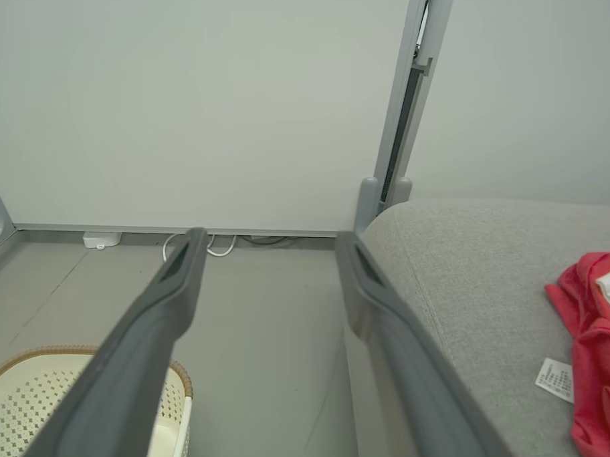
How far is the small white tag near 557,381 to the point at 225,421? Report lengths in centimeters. around 48.8 centimeters
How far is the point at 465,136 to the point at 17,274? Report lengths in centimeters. around 113.8 centimeters
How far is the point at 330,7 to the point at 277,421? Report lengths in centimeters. around 74.1 centimeters
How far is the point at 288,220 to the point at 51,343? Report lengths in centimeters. around 59.2 centimeters
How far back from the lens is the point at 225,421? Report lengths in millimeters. around 545 millimeters
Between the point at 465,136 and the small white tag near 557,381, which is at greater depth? the point at 465,136
